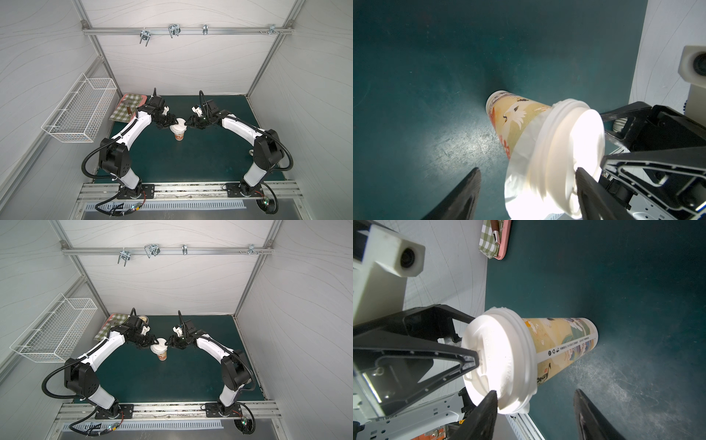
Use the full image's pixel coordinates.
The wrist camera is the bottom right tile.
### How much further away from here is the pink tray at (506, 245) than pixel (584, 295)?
6.9 inches

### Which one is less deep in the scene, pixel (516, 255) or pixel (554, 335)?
Pixel (554, 335)

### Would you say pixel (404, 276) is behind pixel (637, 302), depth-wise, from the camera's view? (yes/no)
No

